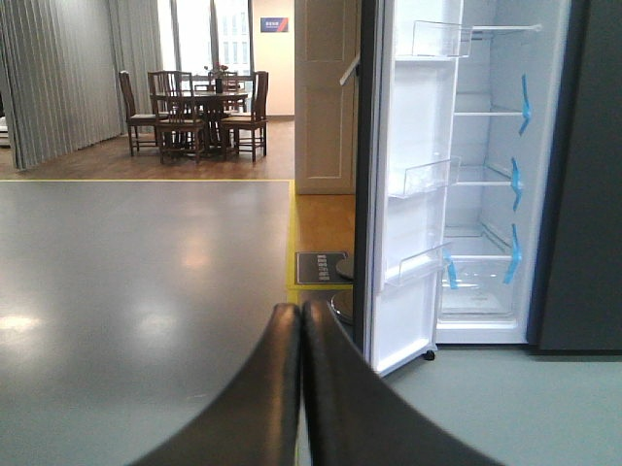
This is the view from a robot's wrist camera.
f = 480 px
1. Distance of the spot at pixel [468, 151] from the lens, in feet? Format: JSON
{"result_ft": 6.8}
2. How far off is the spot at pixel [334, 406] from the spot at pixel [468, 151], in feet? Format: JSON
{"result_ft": 7.1}
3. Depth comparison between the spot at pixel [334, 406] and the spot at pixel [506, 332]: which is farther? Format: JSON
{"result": "spot at pixel [506, 332]"}
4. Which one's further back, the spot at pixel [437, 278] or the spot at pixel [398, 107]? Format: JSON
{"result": "spot at pixel [437, 278]"}
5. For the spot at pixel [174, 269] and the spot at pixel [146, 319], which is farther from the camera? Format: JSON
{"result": "spot at pixel [174, 269]"}
